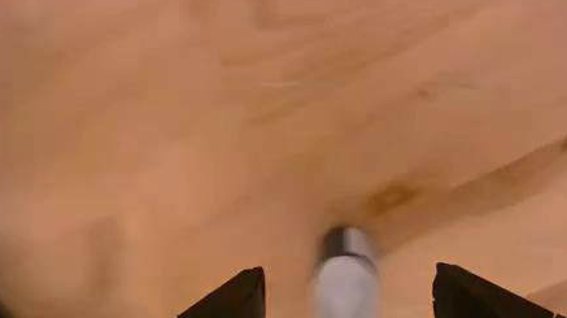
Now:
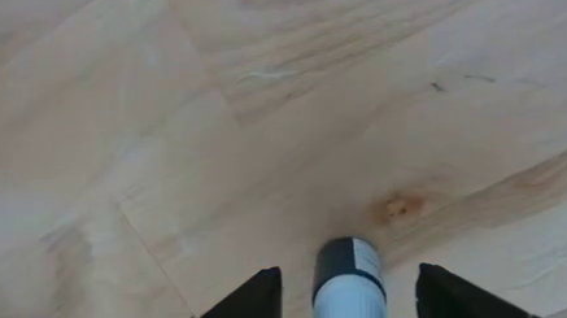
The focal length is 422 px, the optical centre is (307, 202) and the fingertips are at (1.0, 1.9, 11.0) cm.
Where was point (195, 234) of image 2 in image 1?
[213, 224]
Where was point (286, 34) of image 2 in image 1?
[295, 50]
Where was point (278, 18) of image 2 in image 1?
[288, 37]
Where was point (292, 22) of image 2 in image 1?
[300, 41]
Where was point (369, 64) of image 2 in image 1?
[366, 75]
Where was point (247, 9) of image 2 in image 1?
[261, 30]
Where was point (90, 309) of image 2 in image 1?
[124, 291]
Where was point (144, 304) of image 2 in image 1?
[171, 285]
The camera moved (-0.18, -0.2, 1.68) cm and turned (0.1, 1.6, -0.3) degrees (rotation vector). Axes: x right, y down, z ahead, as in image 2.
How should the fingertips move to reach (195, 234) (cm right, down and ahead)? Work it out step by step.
Match in image 1: (213, 224)
Lens distortion: small
Without the rotation = (213, 224) rotated by (-0.1, -1.6, 0.3) degrees = (200, 224)
Disparity in y = 224 − 234 = -10 px
Pixels from centre = 224 − 202 = 22 px
Depth = (focal length × move down − pixels from centre × move ahead) ÷ disparity = (422 × (-0.2) − 22 × 1.68) ÷ (-10) = (-84.4 − 36.96) ÷ (-10) = -121.36 ÷ (-10) = 12.1 cm
Right of the camera = (x − centre x) × depth ÷ focal length = (195 − 307) × 12.1 ÷ 422 = -3.2 cm
Down from the camera = (y − centre y) × depth ÷ focal length = (234 − 202) × 12.1 ÷ 422 = 0.9 cm
Offset = (right, down, depth) − fingertips = (-3.2, 0.9, 12.1) − (1.0, 1.9, 11.0) = (-4.2, -1.0, 1.1) cm
Is that point where the fingertips would close? maybe
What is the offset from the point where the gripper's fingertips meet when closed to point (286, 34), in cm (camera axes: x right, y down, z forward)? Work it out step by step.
Match in image 1: (295, 50)
Lens distortion: small
Without the rotation = (295, 50) rotated by (-0.1, -1.6, 0.3) degrees = (284, 51)
Disparity in y = 51 − 34 = 17 px
Pixels from centre = 51 − 202 = -151 px
Depth = (focal length × move down − pixels from centre × move ahead) ÷ disparity = (422 × (-0.2) − (-151) × 1.68) ÷ 17 = (-84.4 − (-253.68)) ÷ 17 = 169.28 ÷ 17 = 10.0 cm
Right of the camera = (x − centre x) × depth ÷ focal length = (286 − 307) × 10.0 ÷ 422 = -0.5 cm
Down from the camera = (y − centre y) × depth ÷ focal length = (34 − 202) × 10.0 ÷ 422 = -4.0 cm
Offset = (right, down, depth) − fingertips = (-0.5, -4.0, 10.0) − (1.0, 1.9, 11.0) = (-1.5, -5.9, -1.0) cm
Is that point where the fingertips would close? no
